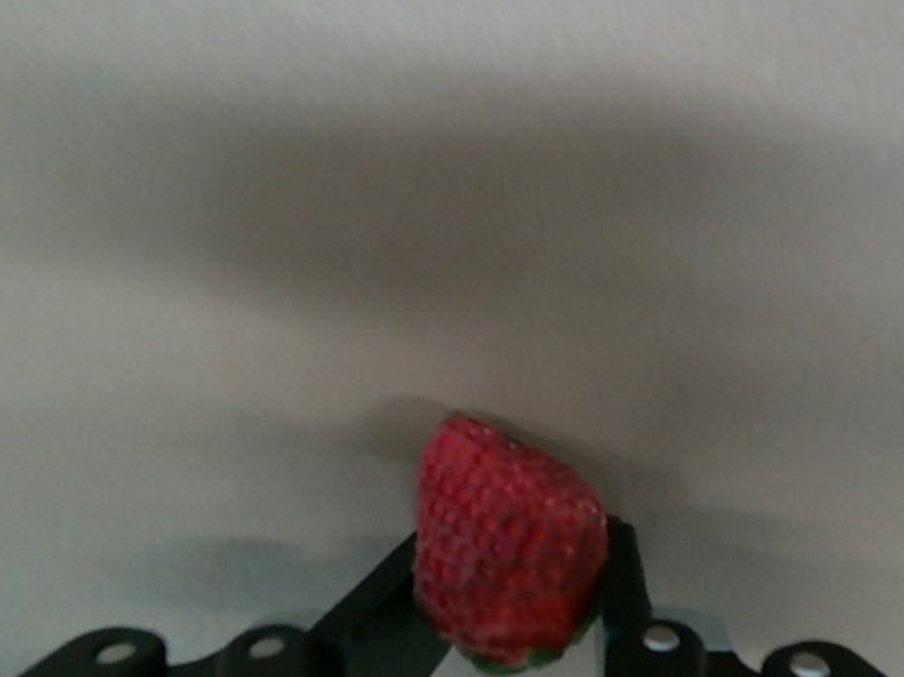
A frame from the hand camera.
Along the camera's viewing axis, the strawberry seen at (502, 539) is 12.8 centimetres out.
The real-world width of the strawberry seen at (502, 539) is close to 3.0 centimetres.
